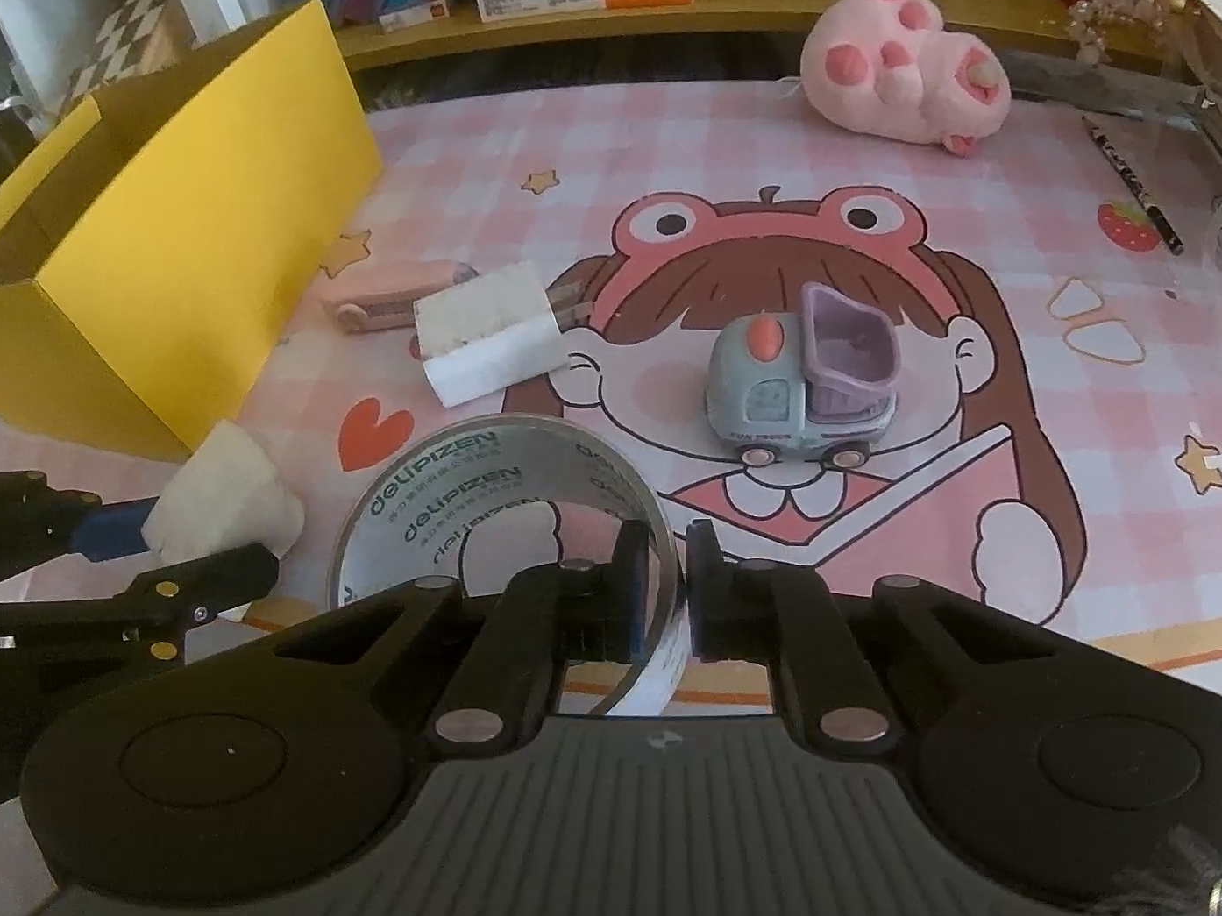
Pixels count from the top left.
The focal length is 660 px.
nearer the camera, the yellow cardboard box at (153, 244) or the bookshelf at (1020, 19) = yellow cardboard box
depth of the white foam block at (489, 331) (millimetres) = 223
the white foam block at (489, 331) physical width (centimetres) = 4.9
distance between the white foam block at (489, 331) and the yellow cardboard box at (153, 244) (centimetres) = 14.3
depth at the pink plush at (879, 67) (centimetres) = 27.2
